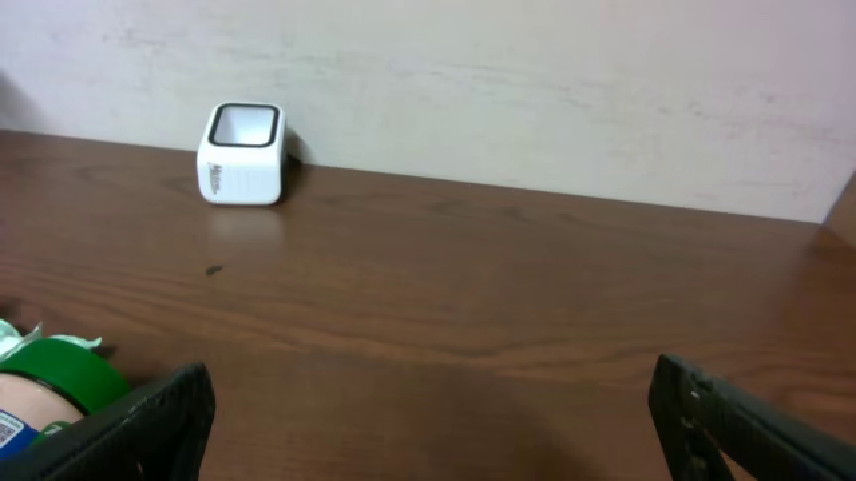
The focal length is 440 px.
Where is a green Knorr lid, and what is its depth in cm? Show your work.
Location: (51, 361)
Endpoints: (58, 391), (79, 346)
Apparent size = sqrt((79 - 58)^2 + (391 - 346)^2) = 50 px
True size ≈ 2.4 cm
Distance = focal length * true size / apparent size = 440 * 2.4 / 50 = 21.1 cm
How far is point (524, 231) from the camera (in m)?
0.505
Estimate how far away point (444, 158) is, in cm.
60.0
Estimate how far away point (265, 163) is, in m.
0.472
